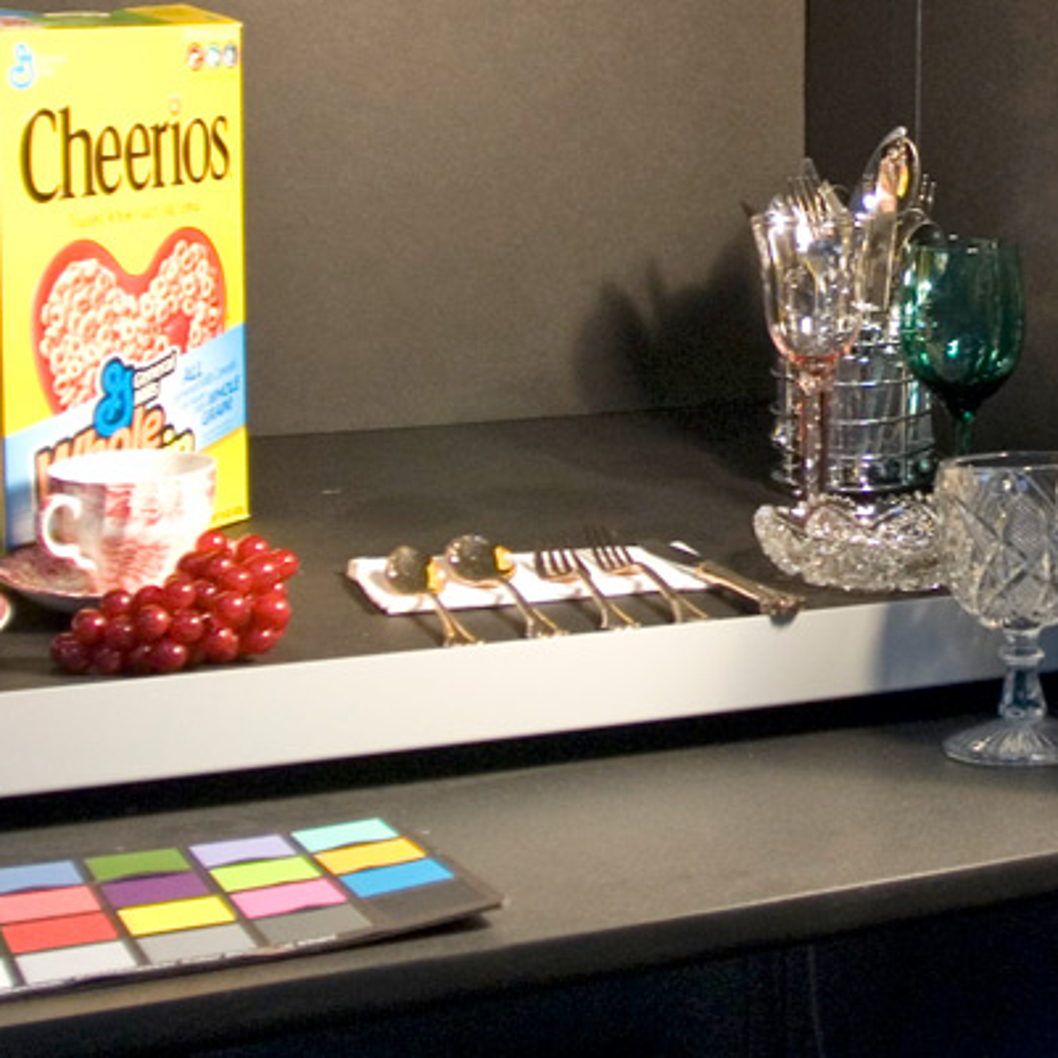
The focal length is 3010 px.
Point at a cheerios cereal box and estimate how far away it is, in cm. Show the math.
Location: (67, 259)
Opposite edges: (3, 576), (98, 11)
Apparent size = √((98 - 3)² + (576 - 11)²) = 573 px
Physical size ≈ 28.2 cm
Distance from the camera = focal length × physical size / apparent size = 3010 × 28.2 / 573 = 148.1 cm
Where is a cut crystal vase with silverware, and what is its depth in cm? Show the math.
Location: (845, 378)
Opposite edges: (853, 589), (882, 141)
Apparent size = √((882 - 853)² + (589 - 141)²) = 449 px
Physical size ≈ 24.9 cm
Distance from the camera = focal length × physical size / apparent size = 3010 × 24.9 / 449 = 166.9 cm
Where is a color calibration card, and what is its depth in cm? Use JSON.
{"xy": [83, 919], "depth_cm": 119.9}
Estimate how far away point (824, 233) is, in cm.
171.1
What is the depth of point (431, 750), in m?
1.389
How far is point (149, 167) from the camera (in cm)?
151.1
